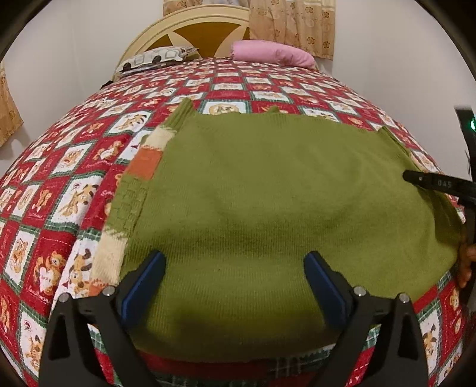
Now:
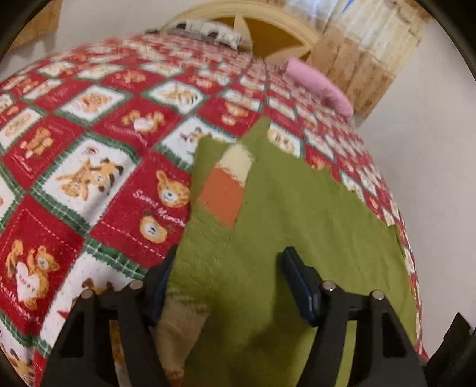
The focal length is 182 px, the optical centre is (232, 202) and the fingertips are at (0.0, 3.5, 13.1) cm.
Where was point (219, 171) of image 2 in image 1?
[141, 150]
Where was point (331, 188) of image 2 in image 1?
[275, 121]
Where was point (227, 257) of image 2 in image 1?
[147, 198]
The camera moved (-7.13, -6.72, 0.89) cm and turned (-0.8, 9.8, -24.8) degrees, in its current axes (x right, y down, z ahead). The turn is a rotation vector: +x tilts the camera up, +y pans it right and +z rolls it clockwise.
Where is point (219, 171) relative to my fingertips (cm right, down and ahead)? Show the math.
Same point in image 1: (141, 150)
Lens distortion: too large to triangulate
Estimated depth: about 13.7 cm
Right of the camera = (x - centre x) * depth / focal length = (219 - 232) * 13.7 / 182 = -1.0 cm
Down from the camera = (y - centre y) * depth / focal length = (171 - 202) * 13.7 / 182 = -2.3 cm
From the fingertips = (right, down, depth) - fingertips = (-1.0, -2.3, 13.7) - (0.0, 3.5, 13.1) = (-1.0, -5.8, 0.6) cm
If I closed now, would that point be between the fingertips? no
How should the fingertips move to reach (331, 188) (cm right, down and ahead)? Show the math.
Same point in image 1: (275, 121)
Lens distortion: too large to triangulate
Estimated depth: about 22.8 cm
Right of the camera: about 14.0 cm
Down from the camera: about -2.0 cm
From the fingertips = (right, down, depth) - fingertips = (14.0, -2.0, 22.8) - (0.0, 3.5, 13.1) = (14.0, -5.5, 9.7) cm
If I closed now, would that point be between the fingertips? no
